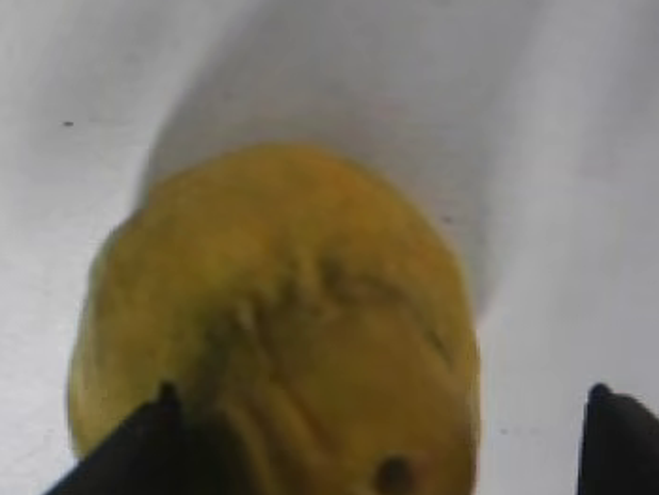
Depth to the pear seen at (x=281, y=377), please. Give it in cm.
About 11.3 cm

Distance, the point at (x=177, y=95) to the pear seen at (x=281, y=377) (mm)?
About 73 mm

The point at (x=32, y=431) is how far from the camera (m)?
About 0.187 m

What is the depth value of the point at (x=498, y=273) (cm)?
About 18.1 cm

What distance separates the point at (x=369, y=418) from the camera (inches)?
About 4.2 in

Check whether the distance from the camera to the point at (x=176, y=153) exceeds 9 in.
No

